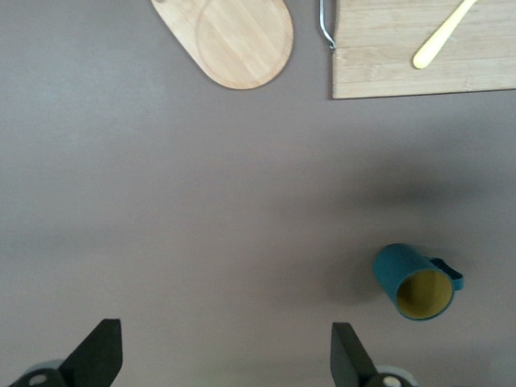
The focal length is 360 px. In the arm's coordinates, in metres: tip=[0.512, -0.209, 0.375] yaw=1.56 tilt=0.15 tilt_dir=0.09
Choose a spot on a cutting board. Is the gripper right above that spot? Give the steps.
Cutting board: at (233, 27)
Where the gripper would land: (238, 188)
Offset right in the image ≈ 0.001 m
Offset up in the image ≈ 0.221 m
Image right, in the arm's axes = (cos(yaw), sin(yaw)) = (cos(1.56), sin(1.56)) = (0.011, 1.000)
Image up, in the arm's axes = (-sin(yaw), cos(yaw)) = (-1.000, 0.011)
Move = offset right * image right + offset up * image up = 0.001 * (0.011, 1.000) + 0.221 * (-1.000, 0.011) = (-0.221, 0.003) m
Goal = tip + move = (0.512, -0.209) + (-0.221, 0.003) = (0.291, -0.206) m
Distance to move = sqrt((-0.221)^2 + 0.003^2) = 0.221 m
Lined up (within 0.02 m)? 0.221 >= 0.02, so no
